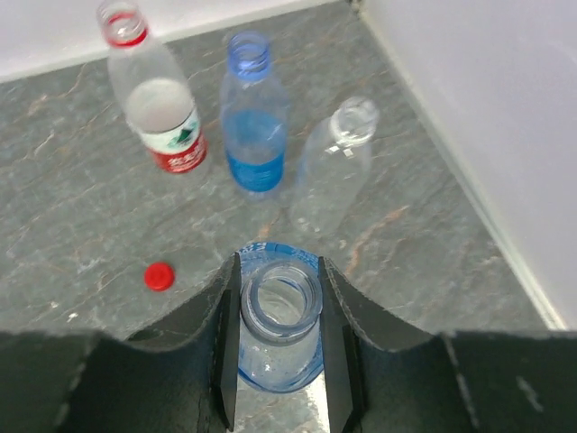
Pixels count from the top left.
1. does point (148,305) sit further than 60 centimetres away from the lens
No.
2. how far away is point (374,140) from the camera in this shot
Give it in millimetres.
486 millimetres.
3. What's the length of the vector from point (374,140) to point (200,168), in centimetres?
23.8 centimetres.
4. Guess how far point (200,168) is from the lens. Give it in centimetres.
45.7 centimetres.
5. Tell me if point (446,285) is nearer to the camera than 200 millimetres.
No.
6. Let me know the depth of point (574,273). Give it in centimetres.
40.7 centimetres.
